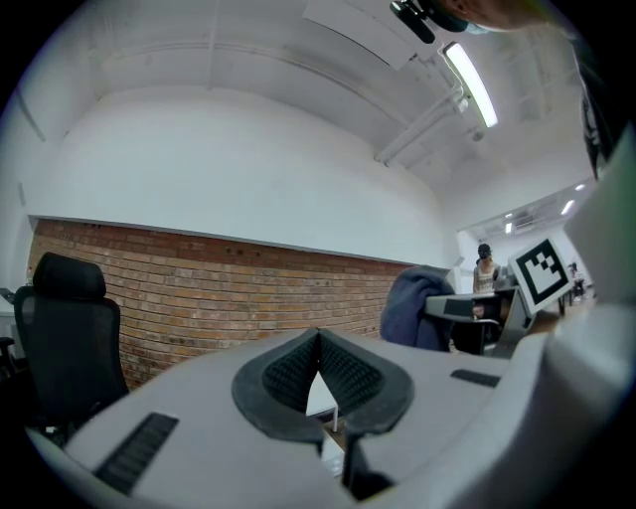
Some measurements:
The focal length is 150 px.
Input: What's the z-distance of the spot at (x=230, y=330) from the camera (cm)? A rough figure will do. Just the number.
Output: 78
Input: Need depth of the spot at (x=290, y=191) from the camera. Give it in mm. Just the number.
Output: 1029
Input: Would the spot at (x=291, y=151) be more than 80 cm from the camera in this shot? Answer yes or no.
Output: Yes.
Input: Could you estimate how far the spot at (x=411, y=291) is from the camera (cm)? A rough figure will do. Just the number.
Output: 18
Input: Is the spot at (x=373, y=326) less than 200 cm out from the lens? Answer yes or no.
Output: Yes.
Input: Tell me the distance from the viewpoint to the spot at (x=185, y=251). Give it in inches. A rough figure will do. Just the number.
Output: 30
